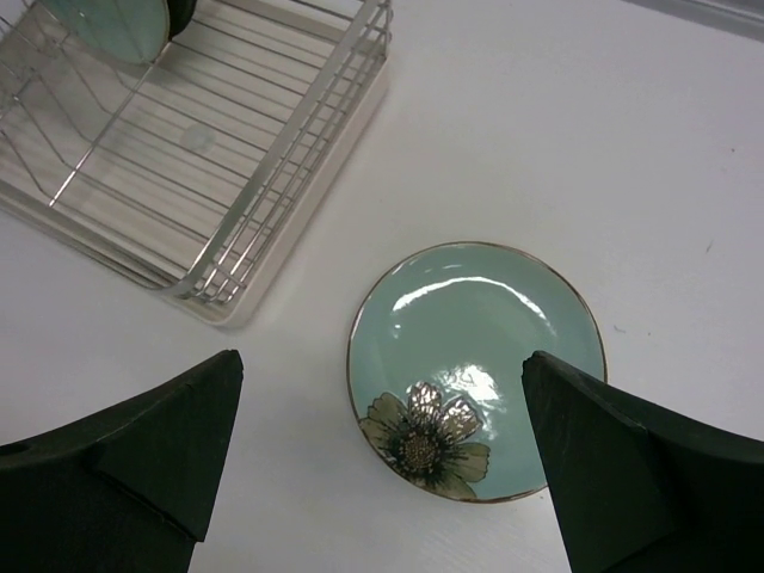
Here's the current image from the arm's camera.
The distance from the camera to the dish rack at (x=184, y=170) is 438 mm.
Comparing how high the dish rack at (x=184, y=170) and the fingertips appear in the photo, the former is higher.
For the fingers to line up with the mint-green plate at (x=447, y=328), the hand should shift 50 mm to the right.
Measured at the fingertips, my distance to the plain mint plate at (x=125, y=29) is 434 mm.
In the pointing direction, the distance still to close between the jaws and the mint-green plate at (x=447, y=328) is 146 mm.
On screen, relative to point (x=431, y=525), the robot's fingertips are higher.
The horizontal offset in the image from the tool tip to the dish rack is 188 mm to the left.
